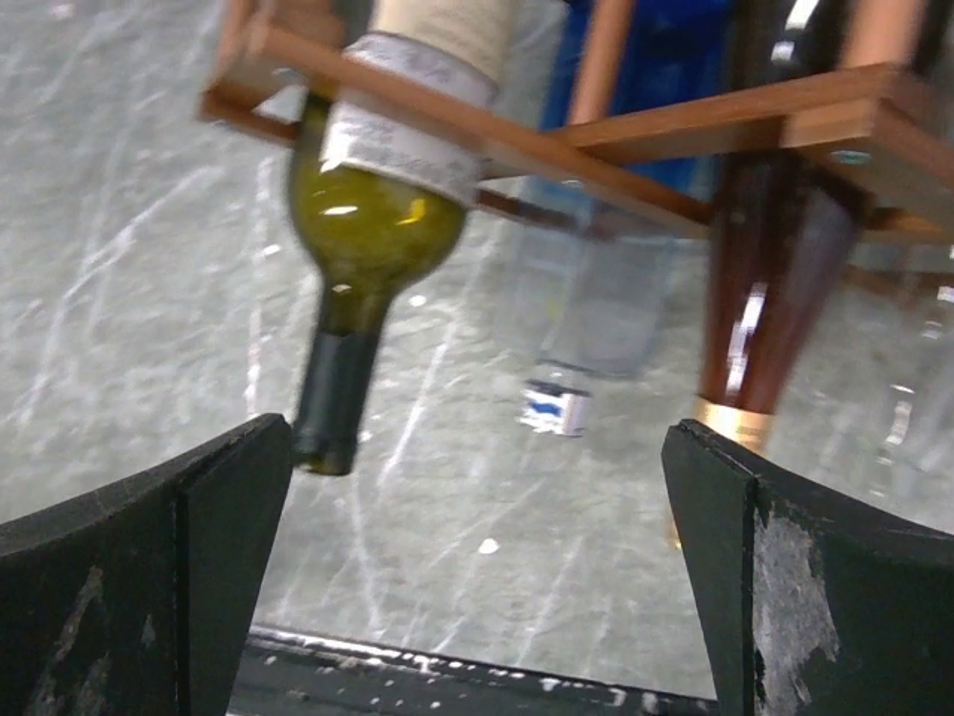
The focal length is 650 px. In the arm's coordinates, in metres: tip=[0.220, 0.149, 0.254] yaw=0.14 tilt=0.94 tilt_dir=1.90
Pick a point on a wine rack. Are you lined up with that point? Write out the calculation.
Wine rack: pixel (851, 115)
Where the gripper would land, going straight down: (578, 410)
Gap right in the picture ≈ 0.083 m
Gap up in the picture ≈ 0.072 m
Picture right, in the arm's axes = (cos(yaw), sin(yaw)) = (cos(0.14), sin(0.14)) = (0.990, 0.140)
Picture up, in the arm's axes = (-sin(yaw), cos(yaw)) = (-0.140, 0.990)
Move = gap right · picture right + gap up · picture up = 0.083 · (0.990, 0.140) + 0.072 · (-0.140, 0.990) = (0.072, 0.083) m
Target = tip + move = (0.220, 0.149) + (0.072, 0.083) = (0.292, 0.232) m
Distance to move = √(0.072² + 0.083²) = 0.110 m
Lined up (within 0.02 m)? 0.110 ≥ 0.02, so no
